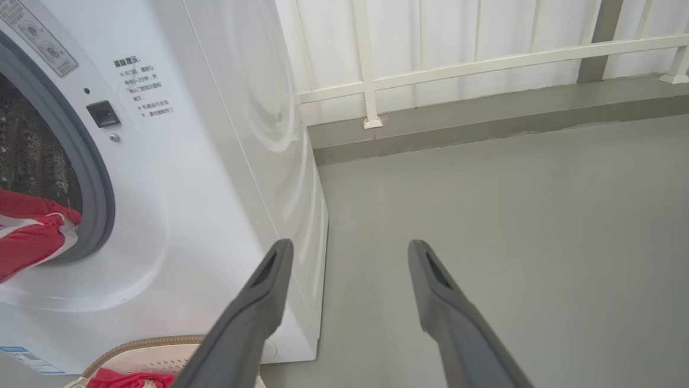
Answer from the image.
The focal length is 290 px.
Operator: depth of point (162, 260)
Answer in mm.
Robot: 352mm
Operator: Depth estimate for point (278, 50), please. Answer in mm.
Robot: 571mm
Operator: Say whether point (410, 21) is located less than 660mm from the camera that shot this. True or false?
Robot: false
